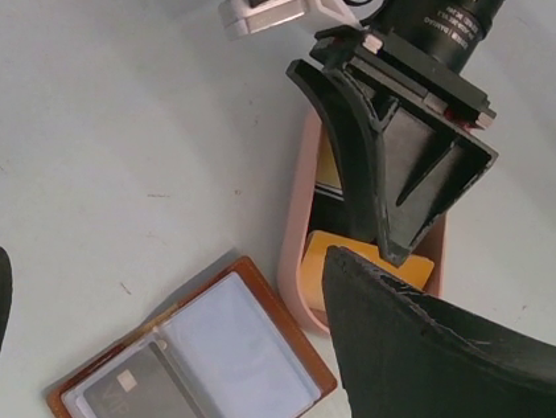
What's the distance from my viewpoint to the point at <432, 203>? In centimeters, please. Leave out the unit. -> 33.6
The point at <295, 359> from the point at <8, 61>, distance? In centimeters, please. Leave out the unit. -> 28.2
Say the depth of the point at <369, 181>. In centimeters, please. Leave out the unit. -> 34.1
